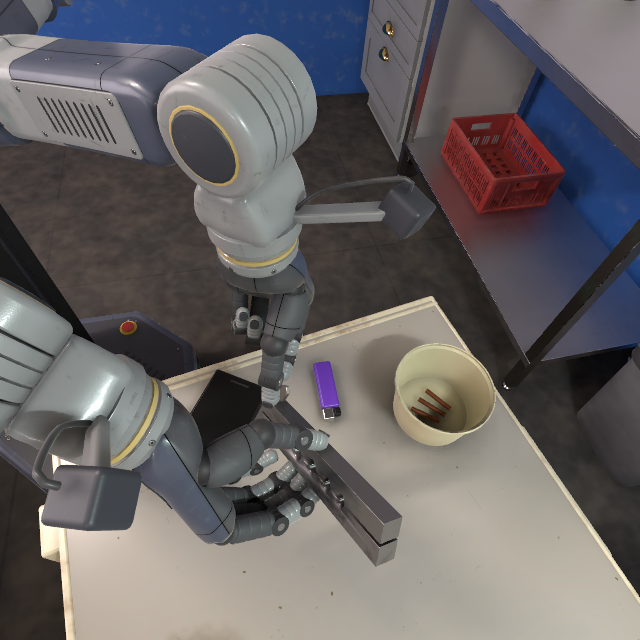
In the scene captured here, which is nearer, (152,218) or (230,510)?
(230,510)

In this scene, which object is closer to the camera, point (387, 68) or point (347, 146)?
point (387, 68)

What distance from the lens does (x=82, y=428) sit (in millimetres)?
232

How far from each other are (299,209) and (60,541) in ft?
1.352

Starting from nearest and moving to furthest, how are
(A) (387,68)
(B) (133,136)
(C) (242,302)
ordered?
(B) (133,136) < (C) (242,302) < (A) (387,68)

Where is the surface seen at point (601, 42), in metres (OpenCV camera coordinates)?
(0.692, -0.682, 1.091)

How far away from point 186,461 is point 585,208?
6.424 ft

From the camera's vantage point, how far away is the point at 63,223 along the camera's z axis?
6.083ft

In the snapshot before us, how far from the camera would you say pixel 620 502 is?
132.3 cm

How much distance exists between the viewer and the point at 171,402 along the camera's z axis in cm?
27.7

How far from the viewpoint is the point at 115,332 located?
1.273 meters

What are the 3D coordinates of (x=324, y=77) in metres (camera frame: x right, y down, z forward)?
(0.025, -1.345, 2.464)

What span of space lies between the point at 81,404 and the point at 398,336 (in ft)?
1.453

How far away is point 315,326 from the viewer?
64.02 inches

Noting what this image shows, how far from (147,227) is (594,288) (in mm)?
1629

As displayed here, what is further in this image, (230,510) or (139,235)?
(139,235)

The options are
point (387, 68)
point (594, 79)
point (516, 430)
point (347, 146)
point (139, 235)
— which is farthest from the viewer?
point (347, 146)

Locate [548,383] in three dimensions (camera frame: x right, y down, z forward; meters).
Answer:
(0.793, 0.221, 1.543)

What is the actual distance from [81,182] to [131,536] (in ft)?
6.488

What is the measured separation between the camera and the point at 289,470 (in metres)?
0.380

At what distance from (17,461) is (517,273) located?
1.581 metres

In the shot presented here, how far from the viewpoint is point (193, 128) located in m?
0.220

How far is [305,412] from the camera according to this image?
21.17 inches
